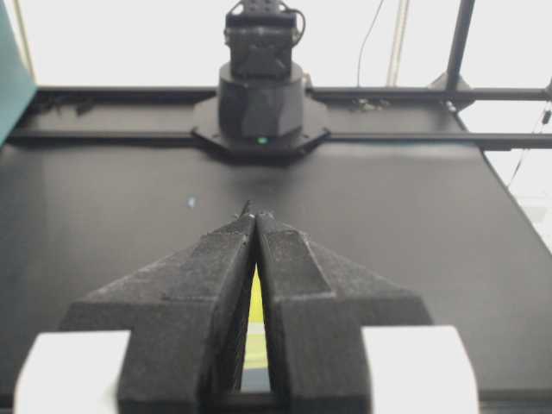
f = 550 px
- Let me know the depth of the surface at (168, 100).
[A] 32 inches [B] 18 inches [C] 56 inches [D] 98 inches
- A
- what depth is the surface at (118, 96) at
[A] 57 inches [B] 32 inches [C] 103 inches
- B
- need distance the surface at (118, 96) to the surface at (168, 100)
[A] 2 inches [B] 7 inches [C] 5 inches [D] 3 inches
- D
